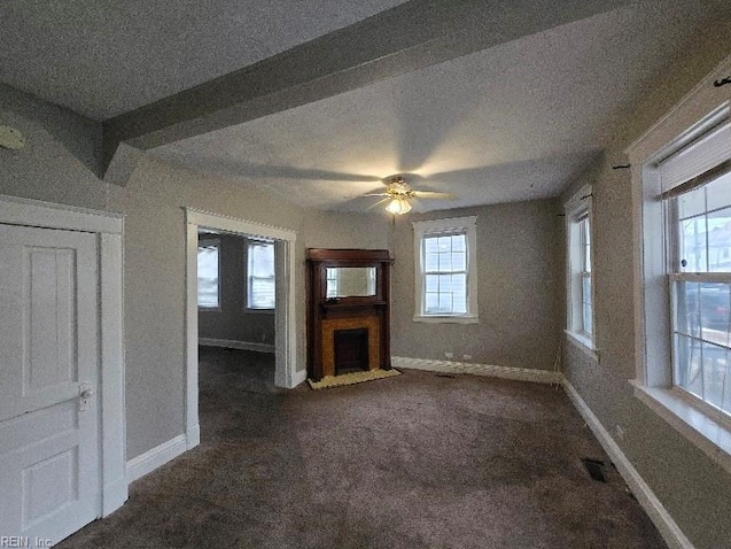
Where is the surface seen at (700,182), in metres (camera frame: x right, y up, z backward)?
(1.63, 0.45, -1.63)

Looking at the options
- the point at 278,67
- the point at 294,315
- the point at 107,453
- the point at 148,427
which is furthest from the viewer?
the point at 294,315

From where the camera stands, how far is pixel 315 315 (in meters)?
4.63

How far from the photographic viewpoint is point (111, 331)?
219 cm

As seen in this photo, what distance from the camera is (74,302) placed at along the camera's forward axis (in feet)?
6.52

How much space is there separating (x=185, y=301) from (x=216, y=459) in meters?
1.31

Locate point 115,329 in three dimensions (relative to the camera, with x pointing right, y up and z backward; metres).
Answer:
(-1.65, -0.36, -2.21)

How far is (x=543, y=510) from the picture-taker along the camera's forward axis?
204cm

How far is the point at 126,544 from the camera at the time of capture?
1.83 meters

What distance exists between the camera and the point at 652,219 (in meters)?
2.01

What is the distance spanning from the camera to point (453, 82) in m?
1.72

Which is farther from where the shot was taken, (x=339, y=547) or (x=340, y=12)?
(x=339, y=547)

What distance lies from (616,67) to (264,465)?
130 inches

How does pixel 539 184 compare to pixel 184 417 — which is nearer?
pixel 184 417

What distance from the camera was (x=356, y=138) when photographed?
2.37m

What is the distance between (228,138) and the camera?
2385 millimetres

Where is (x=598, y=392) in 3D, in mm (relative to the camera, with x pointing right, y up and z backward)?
(2018, -1019, -2904)

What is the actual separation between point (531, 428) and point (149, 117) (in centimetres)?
384

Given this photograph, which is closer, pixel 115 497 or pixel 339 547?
pixel 339 547

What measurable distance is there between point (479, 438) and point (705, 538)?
5.26 feet

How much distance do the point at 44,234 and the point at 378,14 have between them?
203 cm

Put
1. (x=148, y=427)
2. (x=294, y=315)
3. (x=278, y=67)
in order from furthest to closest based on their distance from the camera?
1. (x=294, y=315)
2. (x=148, y=427)
3. (x=278, y=67)

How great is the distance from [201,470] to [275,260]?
8.31 ft
